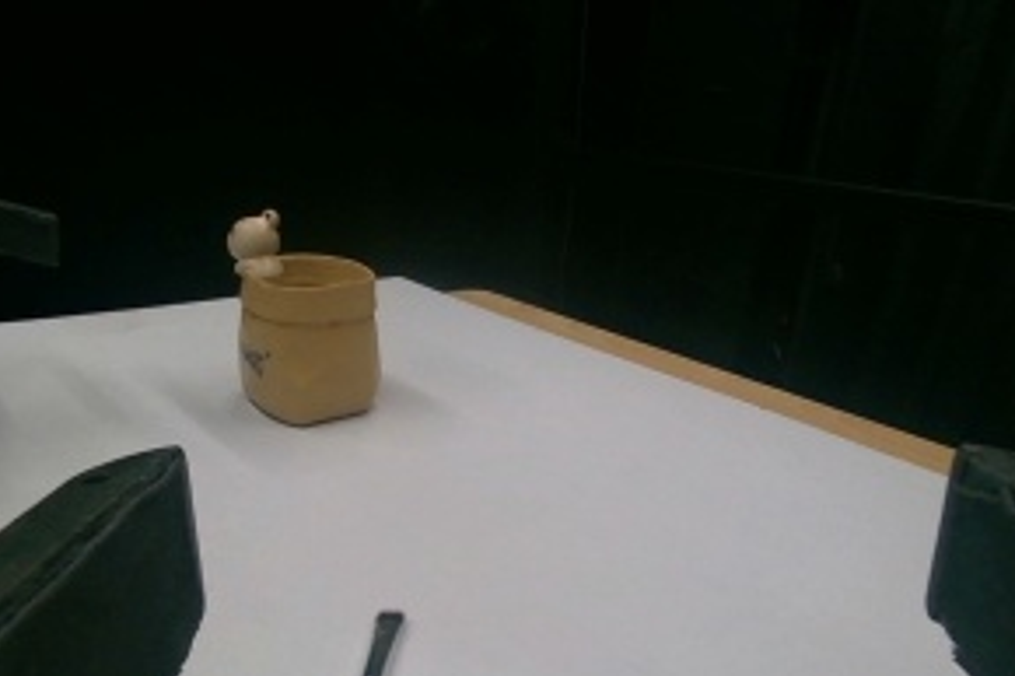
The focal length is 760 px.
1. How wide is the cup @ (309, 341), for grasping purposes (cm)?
7 cm wide.
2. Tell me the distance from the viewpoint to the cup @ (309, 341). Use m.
Its depth is about 0.39 m.
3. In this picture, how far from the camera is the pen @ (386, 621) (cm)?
About 26 cm from the camera.
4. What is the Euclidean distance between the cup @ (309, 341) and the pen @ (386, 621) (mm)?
About 182 mm.
